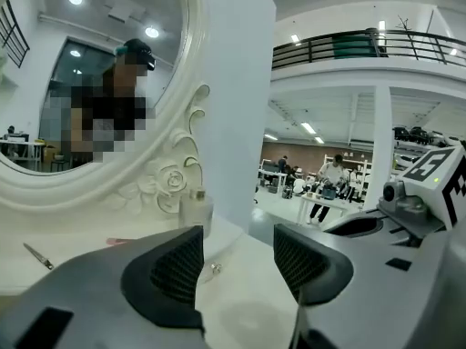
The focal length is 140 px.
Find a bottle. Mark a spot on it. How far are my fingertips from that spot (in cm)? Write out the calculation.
Where the fingertips would meet: at (246, 222), depth ≈ 11.0 cm
Bottle: at (196, 207), depth ≈ 23.2 cm
Forward = object depth − fingertip depth = 23.2 − 11.0 = 12.2 cm
Right of the fingertips ≈ -8.0 cm
Down from the fingertips ≈ 3.2 cm
Distance = √(forward² + right² + down²) = √(12.2² + (-8.0)² + 3.2²) = 14.9 cm
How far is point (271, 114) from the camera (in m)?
3.85
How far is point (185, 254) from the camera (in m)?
0.07
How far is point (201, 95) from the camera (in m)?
0.30
